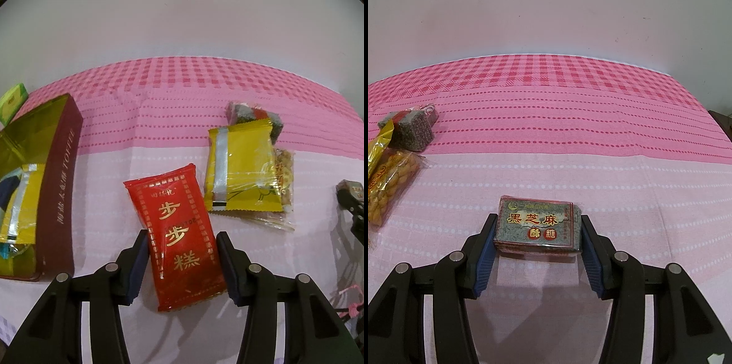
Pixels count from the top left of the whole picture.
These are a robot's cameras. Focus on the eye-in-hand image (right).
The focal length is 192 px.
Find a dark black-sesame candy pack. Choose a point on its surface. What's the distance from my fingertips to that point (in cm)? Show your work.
Where the fingertips would meet: at (539, 224), depth ≈ 12.9 cm
Dark black-sesame candy pack: at (539, 224), depth ≈ 10.2 cm
Forward = object depth − fingertip depth = 10.2 − 12.9 = -2.7 cm
Right of the fingertips ≈ 0.0 cm
Down from the fingertips ≈ -0.7 cm
Total distance = √(forward² + right² + down²) = √((-2.7)² + 0.0² + (-0.7)²) = 2.8 cm
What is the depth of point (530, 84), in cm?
25.3
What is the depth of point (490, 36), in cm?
32.1
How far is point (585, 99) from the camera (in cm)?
23.1
